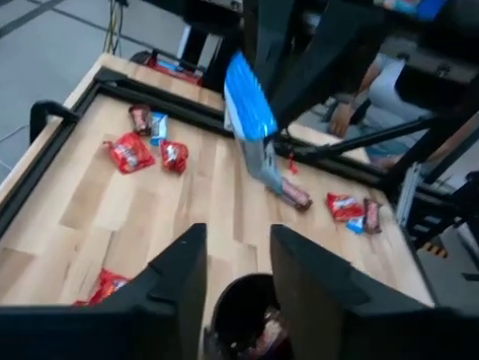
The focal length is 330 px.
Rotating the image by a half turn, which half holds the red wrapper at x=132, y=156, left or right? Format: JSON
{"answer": "right"}
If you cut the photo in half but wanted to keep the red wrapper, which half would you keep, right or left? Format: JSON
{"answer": "left"}
